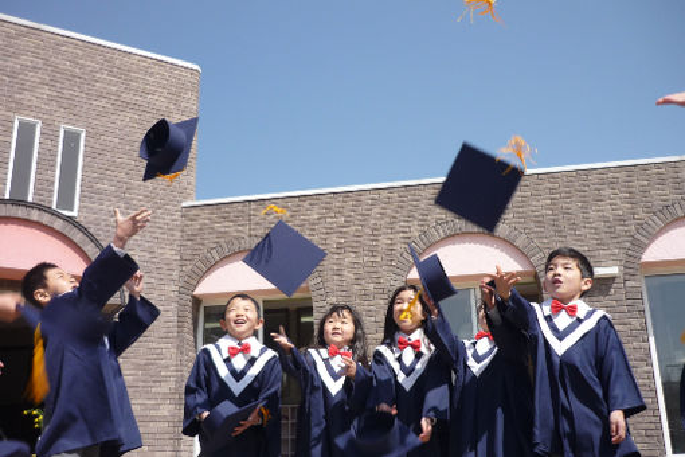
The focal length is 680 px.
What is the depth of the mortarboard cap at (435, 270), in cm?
394.3
